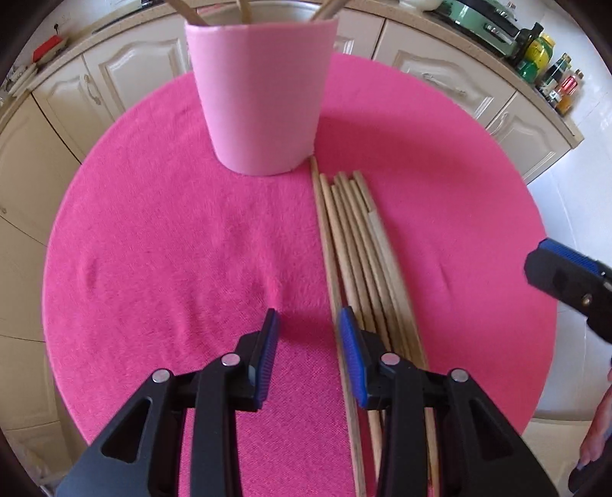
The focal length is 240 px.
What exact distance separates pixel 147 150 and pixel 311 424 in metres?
0.236

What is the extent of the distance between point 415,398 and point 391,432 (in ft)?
0.048

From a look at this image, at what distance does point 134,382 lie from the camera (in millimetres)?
100

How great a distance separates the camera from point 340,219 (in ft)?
0.486

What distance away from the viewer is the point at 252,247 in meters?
0.137

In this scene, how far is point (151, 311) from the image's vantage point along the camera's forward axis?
11.6cm

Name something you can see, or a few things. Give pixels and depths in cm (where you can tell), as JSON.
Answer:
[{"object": "green appliance", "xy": [486, 19]}, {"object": "round pink table", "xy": [152, 229], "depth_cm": 13.2}, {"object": "pink cup", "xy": [262, 95], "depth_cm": 9.3}]

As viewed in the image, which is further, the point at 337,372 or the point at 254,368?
the point at 337,372

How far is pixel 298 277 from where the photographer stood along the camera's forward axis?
13.5 cm

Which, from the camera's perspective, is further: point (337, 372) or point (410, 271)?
point (410, 271)

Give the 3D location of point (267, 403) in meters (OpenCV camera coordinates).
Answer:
(-0.022, 0.082, 0.110)

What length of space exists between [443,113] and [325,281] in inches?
10.51

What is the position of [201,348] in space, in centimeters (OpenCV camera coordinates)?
(-6.0, 5.2, 11.5)

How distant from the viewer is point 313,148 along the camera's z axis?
0.541 feet

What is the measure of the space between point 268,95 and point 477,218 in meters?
0.194

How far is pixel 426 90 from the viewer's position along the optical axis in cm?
23.8

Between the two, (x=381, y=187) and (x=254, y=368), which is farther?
(x=381, y=187)

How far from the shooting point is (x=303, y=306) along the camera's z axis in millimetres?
130
